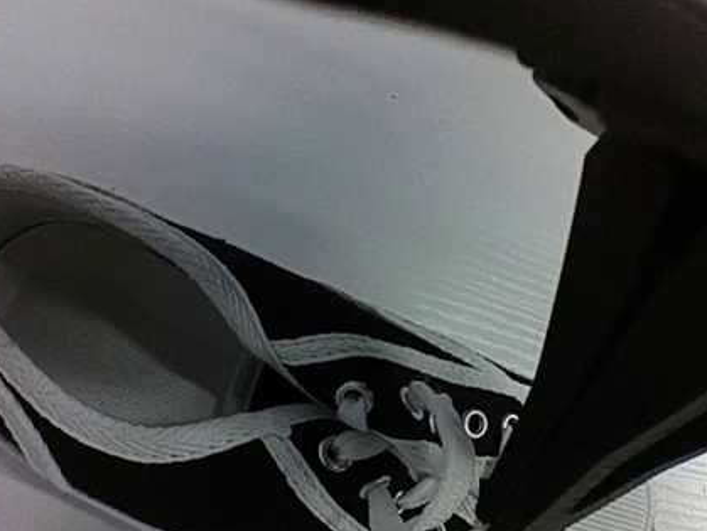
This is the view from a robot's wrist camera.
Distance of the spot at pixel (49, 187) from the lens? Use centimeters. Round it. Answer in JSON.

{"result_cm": 11}

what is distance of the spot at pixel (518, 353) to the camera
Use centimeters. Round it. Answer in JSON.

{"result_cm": 23}

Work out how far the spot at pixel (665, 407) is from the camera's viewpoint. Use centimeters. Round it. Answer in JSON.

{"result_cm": 8}

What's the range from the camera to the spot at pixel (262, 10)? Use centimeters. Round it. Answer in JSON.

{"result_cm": 25}

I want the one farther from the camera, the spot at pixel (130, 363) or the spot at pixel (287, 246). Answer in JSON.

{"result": "spot at pixel (287, 246)"}

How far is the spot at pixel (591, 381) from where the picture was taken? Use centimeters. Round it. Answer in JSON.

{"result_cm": 9}

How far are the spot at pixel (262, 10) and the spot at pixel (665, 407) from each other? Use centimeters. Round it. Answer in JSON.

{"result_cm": 24}

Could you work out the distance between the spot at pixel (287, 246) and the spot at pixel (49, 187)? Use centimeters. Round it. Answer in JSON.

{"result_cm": 11}

